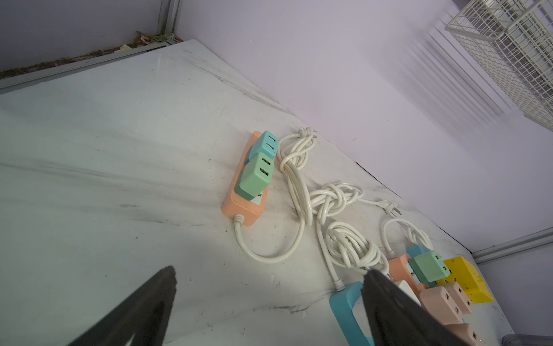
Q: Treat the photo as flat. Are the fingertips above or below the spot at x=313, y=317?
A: above
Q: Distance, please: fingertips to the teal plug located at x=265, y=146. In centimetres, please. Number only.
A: 18.4
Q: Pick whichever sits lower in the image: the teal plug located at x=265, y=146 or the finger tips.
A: the finger tips
